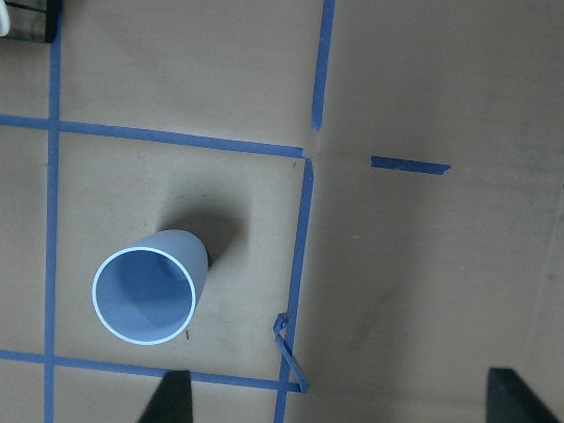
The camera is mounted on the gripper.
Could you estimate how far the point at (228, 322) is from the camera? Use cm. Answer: 49 centimeters
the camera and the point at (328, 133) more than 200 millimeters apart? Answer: Yes
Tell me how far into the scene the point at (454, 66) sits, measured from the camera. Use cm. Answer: 42 centimeters
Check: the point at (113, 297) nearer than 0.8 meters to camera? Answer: Yes
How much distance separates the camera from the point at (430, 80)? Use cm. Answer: 42 centimeters
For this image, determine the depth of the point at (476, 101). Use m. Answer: 0.43 meters
